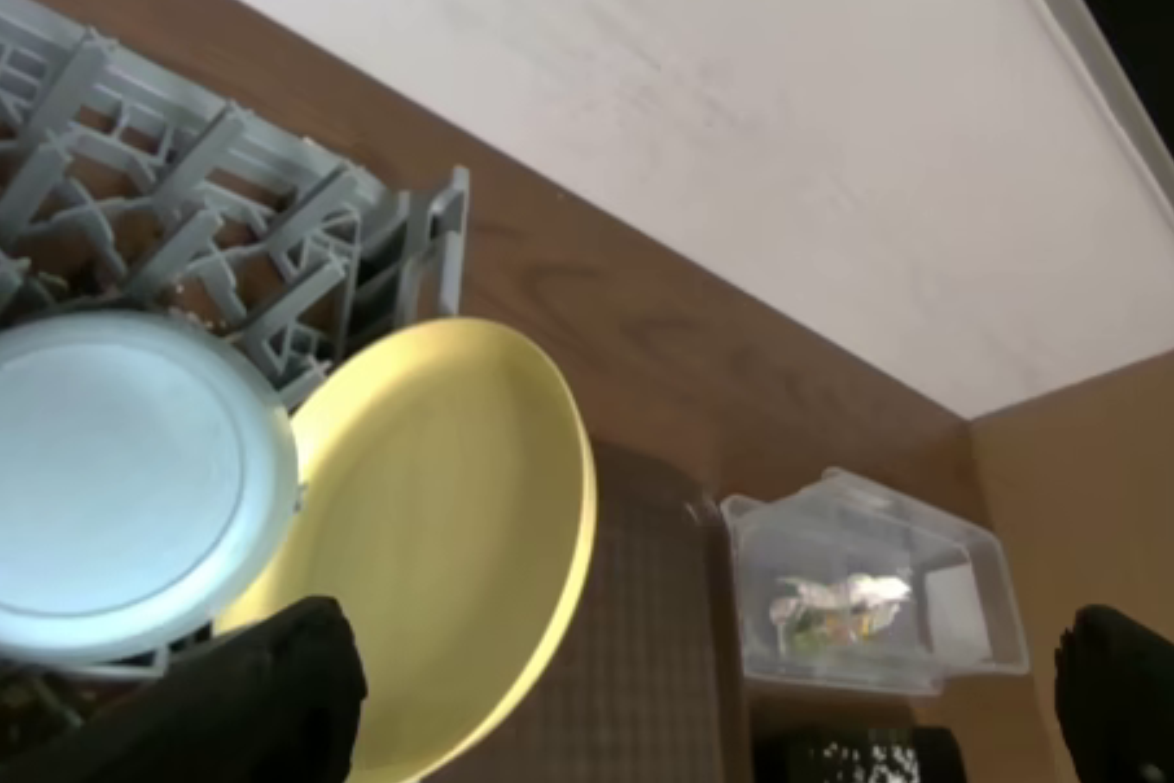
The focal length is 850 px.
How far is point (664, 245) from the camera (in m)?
0.760
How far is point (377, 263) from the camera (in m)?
0.464
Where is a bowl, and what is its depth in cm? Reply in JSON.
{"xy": [81, 480], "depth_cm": 24.5}
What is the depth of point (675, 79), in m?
0.594
